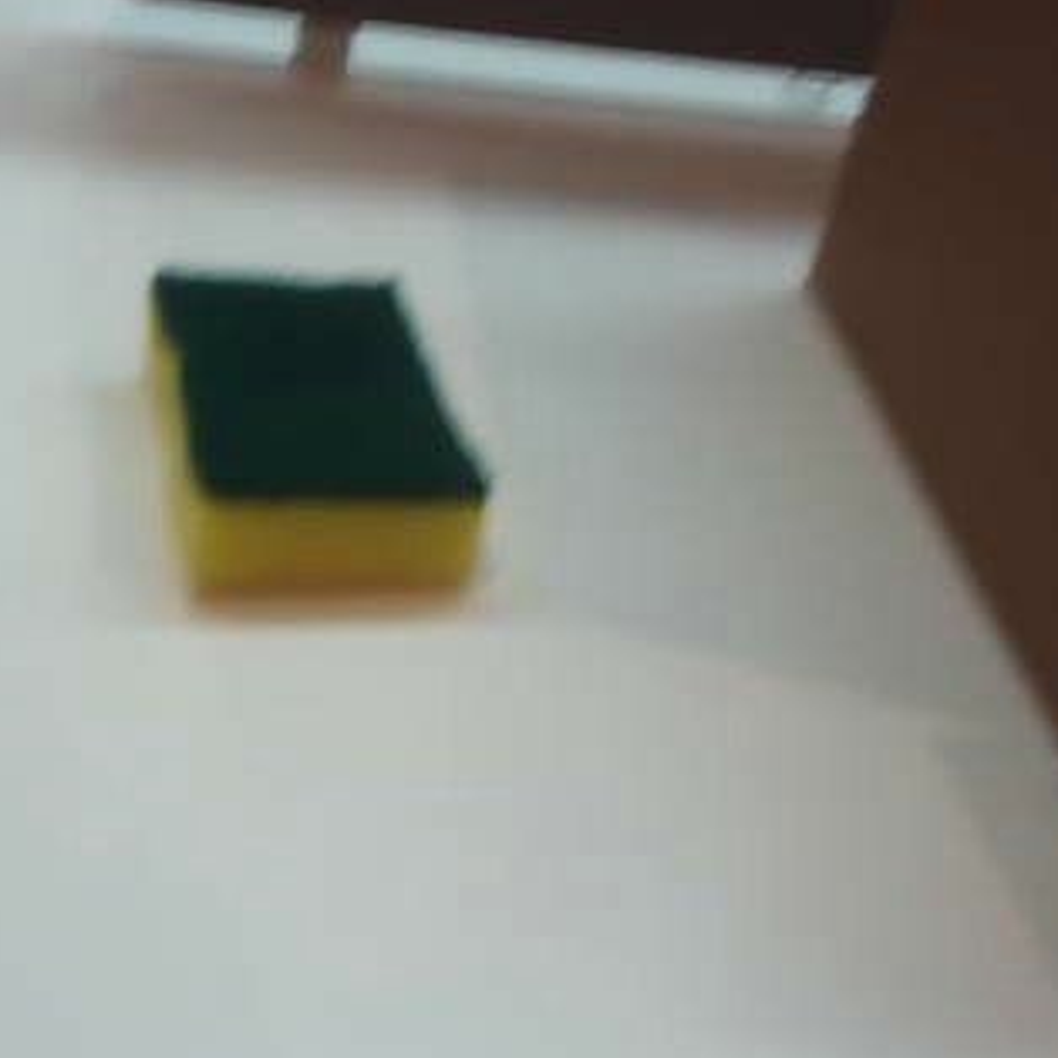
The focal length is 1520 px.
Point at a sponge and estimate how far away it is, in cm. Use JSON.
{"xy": [325, 473], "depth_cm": 35.0}
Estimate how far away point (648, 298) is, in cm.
50.7
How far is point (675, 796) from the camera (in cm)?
32.3
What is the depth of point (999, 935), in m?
0.30
